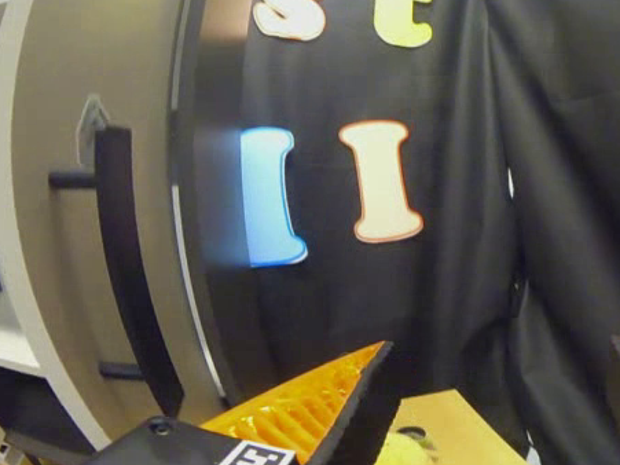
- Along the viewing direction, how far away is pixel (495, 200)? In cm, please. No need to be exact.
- 102 centimeters
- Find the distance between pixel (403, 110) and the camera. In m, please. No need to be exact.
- 1.02 meters
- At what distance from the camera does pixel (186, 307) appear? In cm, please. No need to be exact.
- 39 centimeters
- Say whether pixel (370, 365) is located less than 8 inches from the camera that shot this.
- yes
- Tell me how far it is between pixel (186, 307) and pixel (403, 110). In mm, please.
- 830 millimeters
